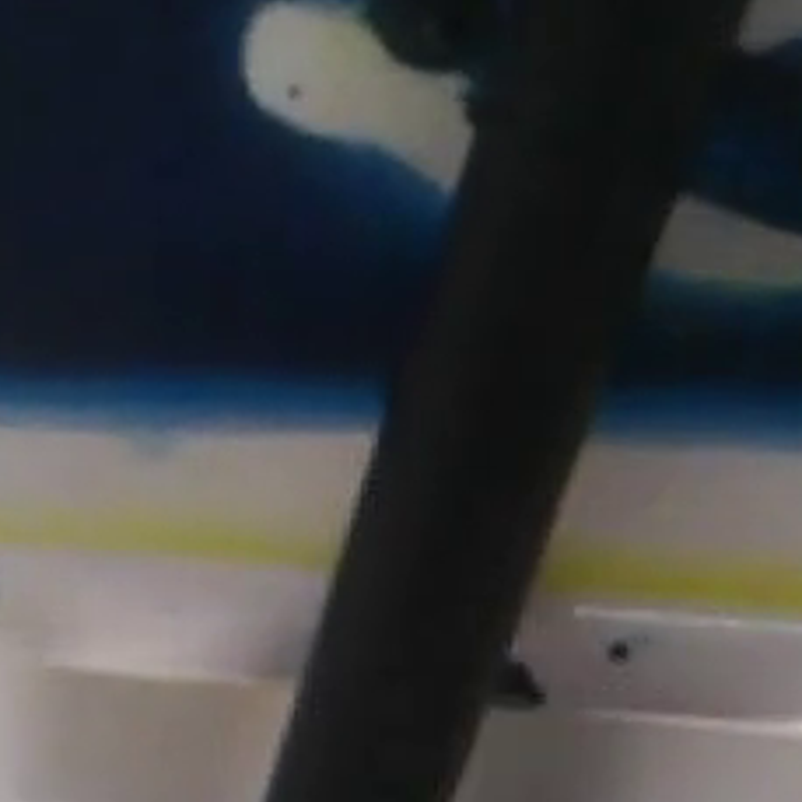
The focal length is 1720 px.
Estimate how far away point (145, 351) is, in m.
0.118
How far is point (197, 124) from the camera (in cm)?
11.5
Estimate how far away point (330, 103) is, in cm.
11.3
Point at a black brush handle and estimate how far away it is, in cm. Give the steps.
Location: (593, 120)
Edge pixels: (305, 675), (473, 735)
Span in the image = √((473 − 305)² + (735 − 675)²) = 178 px
Real span ≈ 1.1 cm
Depth = focal length × real span ÷ span in the image = 1720 × 1.1 ÷ 178 = 10.6 cm
